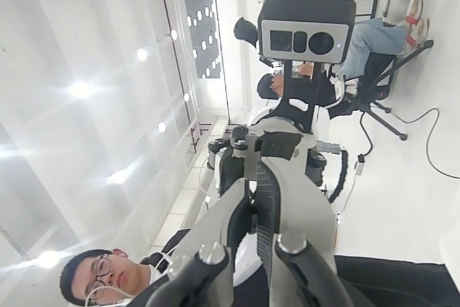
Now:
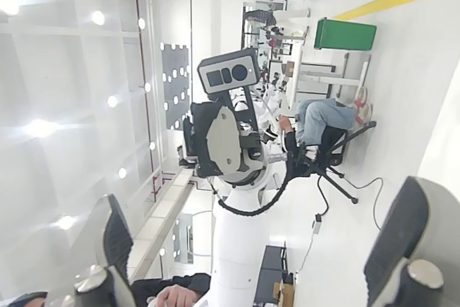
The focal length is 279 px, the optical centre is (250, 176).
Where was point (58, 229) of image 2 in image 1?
[114, 185]
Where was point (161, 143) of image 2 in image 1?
[194, 93]
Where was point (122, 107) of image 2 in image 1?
[152, 60]
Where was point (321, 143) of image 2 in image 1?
[365, 74]
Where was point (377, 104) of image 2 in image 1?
[435, 18]
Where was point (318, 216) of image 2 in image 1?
[360, 156]
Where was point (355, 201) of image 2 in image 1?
[404, 138]
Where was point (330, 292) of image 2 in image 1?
[375, 232]
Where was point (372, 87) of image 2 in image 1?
out of view
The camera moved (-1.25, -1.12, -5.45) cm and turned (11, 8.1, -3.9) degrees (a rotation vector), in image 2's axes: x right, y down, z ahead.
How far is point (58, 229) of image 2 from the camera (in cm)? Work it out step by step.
Same point in image 1: (114, 185)
Lens distortion: small
Without the rotation = (114, 185) rotated by (-11, -8.1, 3.9) degrees = (55, 231)
Shift in x = 55 - 58 = -3 px, too small to triangulate
Depth by eye ~ 486.8 cm
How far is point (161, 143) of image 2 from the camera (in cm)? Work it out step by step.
Same point in image 1: (194, 93)
Lens distortion: small
Without the rotation = (194, 93) rotated by (-11, -8.1, 3.9) degrees = (159, 142)
Shift in x = 159 - 161 = -2 px, too small to triangulate
Depth by eye ~ 739.6 cm
